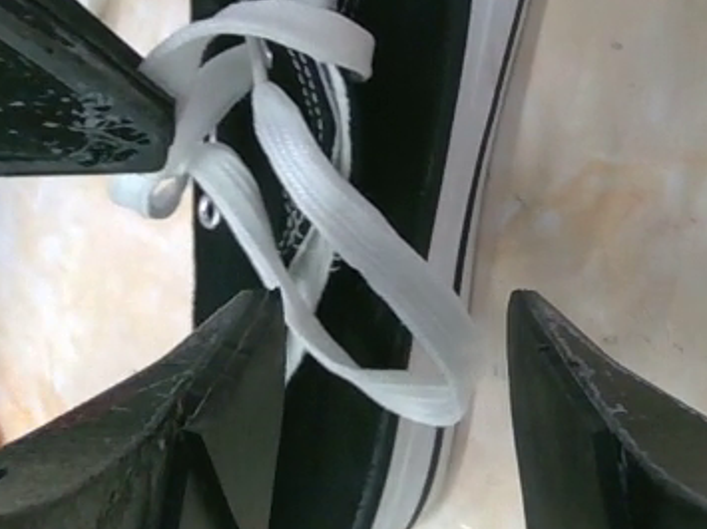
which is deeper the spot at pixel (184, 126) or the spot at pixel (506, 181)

The spot at pixel (506, 181).

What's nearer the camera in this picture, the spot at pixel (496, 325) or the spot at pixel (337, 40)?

The spot at pixel (337, 40).

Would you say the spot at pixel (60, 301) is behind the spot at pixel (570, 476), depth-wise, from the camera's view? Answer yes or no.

Yes.

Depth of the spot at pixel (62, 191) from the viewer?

About 30.2 cm.

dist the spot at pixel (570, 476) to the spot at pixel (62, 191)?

About 24.9 cm.

